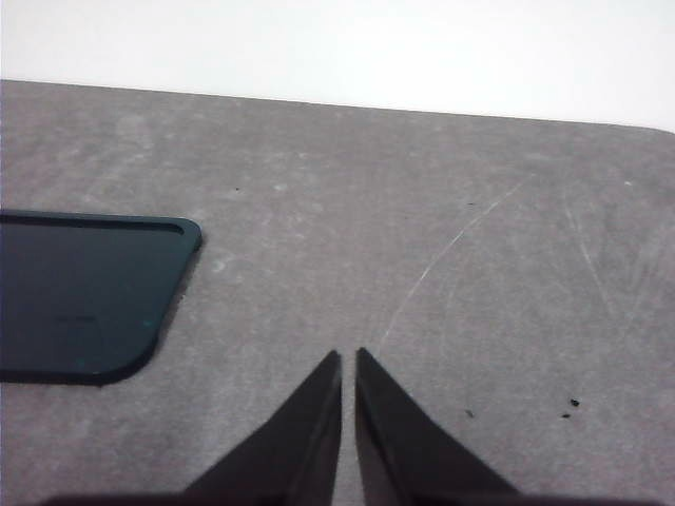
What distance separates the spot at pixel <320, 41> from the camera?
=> 64.9 centimeters
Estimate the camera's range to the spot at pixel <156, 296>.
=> 30.5 centimeters
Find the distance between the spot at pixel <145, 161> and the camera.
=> 48.0 centimeters
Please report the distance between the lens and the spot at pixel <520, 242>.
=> 41.0 centimeters
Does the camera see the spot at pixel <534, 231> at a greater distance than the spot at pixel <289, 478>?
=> yep
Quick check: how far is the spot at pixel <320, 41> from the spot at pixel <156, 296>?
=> 47.4 centimeters
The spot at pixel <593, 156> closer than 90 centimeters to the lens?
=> yep
